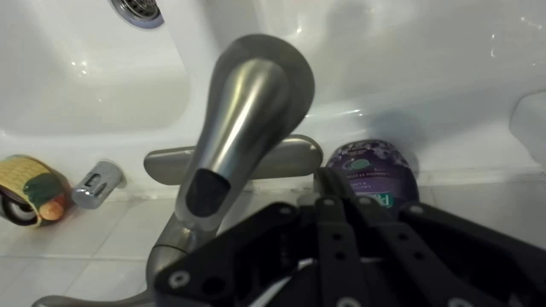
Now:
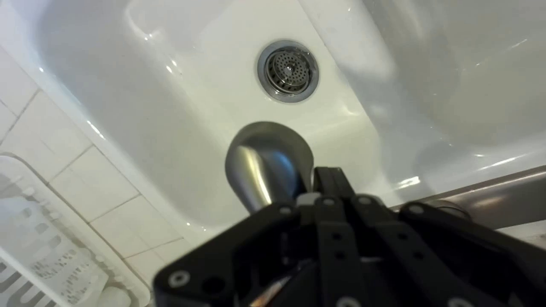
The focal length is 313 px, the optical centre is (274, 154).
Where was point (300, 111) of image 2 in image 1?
[148, 39]
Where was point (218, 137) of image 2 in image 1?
[53, 42]
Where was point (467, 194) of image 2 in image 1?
hidden
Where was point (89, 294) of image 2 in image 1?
out of view
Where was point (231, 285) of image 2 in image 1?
on the gripper
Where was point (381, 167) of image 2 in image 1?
[186, 109]
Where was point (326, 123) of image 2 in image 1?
[172, 59]
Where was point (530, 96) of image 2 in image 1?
[314, 79]
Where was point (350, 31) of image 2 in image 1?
out of view
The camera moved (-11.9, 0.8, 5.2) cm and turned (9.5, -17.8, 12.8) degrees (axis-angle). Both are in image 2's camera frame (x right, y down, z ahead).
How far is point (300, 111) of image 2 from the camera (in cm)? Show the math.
In image 1: (148, 39)
Lens distortion: small
With the camera's turn undone = (148, 39) rotated by (-9.5, 17.8, -12.8) degrees = (240, 118)
Parallax in x = 240 - 300 = -60 px
Pixels from centre = 240 - 274 = -34 px
Depth = (focal length * move right - pixels from centre * move ahead) / parallax = (313 * (-11.9) - (-34) * 5.2) / (-60) = (-3724.7 - (-176.8)) / (-60) = -3547.9 / (-60) = 59.1 cm
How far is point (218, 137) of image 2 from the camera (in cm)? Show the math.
In image 1: (53, 42)
Lens distortion: small
With the camera's turn undone = (53, 42) rotated by (-9.5, 17.8, -12.8) degrees = (169, 142)
Parallax in x = 169 - 218 = -49 px
Pixels from centre = 169 - 274 = -105 px
Depth = (focal length * move right - pixels from centre * move ahead) / parallax = (313 * (-11.9) - (-105) * 5.2) / (-49) = (-3724.7 - (-546)) / (-49) = -3178.7 / (-49) = 64.9 cm
